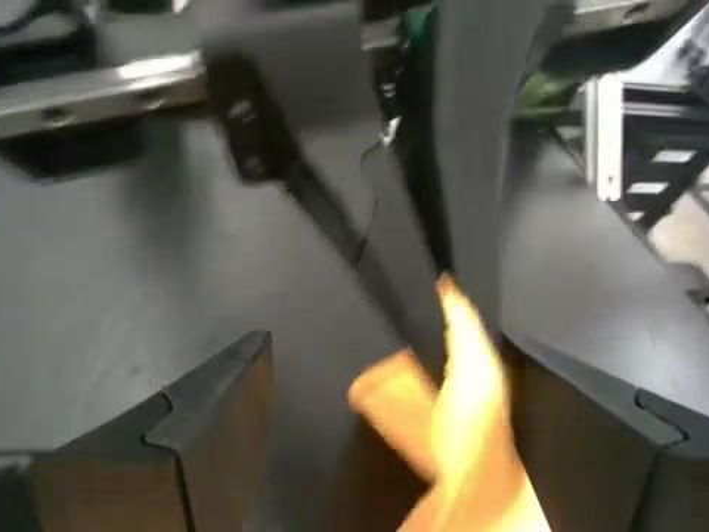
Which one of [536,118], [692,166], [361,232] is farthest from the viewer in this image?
[692,166]

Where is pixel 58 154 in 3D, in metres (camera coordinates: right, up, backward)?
(-0.076, 0.029, -0.120)

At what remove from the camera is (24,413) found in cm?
19.2

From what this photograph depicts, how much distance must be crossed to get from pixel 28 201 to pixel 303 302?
17.1 cm

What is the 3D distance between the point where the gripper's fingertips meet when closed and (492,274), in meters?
0.03

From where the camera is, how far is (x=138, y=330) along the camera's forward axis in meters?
0.23

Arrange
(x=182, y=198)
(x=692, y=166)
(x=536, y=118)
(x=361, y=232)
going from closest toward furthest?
1. (x=361, y=232)
2. (x=182, y=198)
3. (x=536, y=118)
4. (x=692, y=166)

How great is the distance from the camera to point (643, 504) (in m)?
0.06

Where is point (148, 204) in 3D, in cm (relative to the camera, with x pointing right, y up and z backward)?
(-12.5, 3.7, -28.6)

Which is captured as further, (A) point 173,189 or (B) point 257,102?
(A) point 173,189

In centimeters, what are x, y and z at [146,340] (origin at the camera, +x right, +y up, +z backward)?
(-10.0, -3.6, -22.5)

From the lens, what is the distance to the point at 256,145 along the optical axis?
3.94 inches

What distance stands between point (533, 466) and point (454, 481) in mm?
16

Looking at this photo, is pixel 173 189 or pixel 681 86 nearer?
pixel 173 189

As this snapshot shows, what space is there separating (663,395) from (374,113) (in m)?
0.26

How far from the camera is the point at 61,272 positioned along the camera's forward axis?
24.2cm

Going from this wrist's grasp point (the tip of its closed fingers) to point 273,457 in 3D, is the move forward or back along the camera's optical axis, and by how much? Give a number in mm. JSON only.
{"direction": "forward", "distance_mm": 91}

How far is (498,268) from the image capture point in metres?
0.10

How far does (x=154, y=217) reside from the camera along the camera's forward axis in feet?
0.92

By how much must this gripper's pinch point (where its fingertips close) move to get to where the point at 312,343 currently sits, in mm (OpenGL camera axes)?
(-28, -19, -132)

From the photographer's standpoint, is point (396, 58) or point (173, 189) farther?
point (173, 189)

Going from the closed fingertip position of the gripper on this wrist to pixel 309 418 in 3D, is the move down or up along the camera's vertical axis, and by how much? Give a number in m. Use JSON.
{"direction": "down", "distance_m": 0.049}

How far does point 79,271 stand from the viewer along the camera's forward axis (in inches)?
9.63

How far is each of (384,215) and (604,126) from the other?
381 millimetres

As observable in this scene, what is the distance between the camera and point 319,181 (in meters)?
0.09

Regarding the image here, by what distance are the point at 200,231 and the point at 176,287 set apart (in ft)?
0.14

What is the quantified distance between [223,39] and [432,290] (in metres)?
0.06
